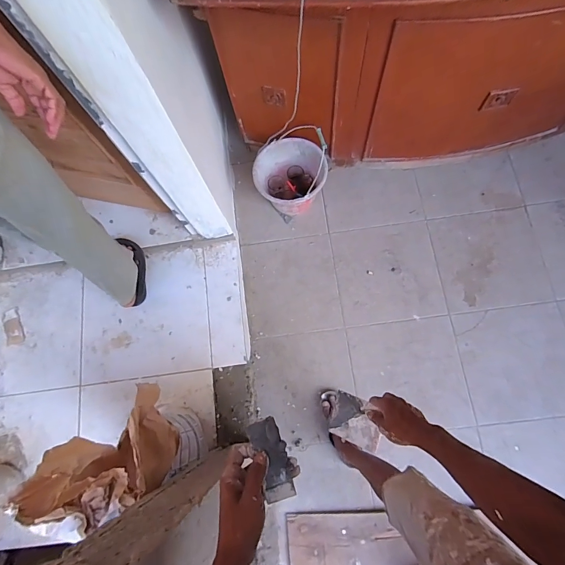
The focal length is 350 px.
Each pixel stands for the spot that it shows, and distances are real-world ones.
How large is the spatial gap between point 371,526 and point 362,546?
6.7 centimetres

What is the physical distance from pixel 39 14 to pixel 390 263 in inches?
47.53

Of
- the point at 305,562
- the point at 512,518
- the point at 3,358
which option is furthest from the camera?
the point at 3,358

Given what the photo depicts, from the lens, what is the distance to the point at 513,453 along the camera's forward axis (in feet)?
3.841

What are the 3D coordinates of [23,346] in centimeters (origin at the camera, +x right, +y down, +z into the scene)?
(-98.4, 24.2, 131.1)

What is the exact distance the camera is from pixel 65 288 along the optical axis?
1341 mm

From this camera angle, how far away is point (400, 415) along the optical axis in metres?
0.605

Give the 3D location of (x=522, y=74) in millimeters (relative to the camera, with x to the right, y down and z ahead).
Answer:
(741, -640, 1064)

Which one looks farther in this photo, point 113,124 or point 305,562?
point 305,562

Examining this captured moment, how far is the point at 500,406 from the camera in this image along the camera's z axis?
48.00 inches

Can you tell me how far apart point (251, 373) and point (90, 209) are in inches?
35.27

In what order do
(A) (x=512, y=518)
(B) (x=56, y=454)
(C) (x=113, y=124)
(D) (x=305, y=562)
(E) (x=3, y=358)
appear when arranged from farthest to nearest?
1. (E) (x=3, y=358)
2. (D) (x=305, y=562)
3. (B) (x=56, y=454)
4. (C) (x=113, y=124)
5. (A) (x=512, y=518)

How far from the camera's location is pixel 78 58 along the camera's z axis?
59.6 cm

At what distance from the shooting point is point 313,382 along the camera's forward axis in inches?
51.33

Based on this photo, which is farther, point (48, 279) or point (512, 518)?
point (48, 279)

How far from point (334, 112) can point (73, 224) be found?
881 millimetres

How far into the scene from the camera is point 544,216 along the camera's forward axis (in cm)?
135.2

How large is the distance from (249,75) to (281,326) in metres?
0.886

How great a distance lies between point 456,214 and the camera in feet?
4.552

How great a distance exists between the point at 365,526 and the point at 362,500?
0.080m

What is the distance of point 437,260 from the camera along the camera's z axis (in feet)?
4.476

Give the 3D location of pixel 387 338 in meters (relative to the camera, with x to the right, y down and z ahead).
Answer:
(0.394, 0.209, 1.300)

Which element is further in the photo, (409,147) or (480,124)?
(409,147)
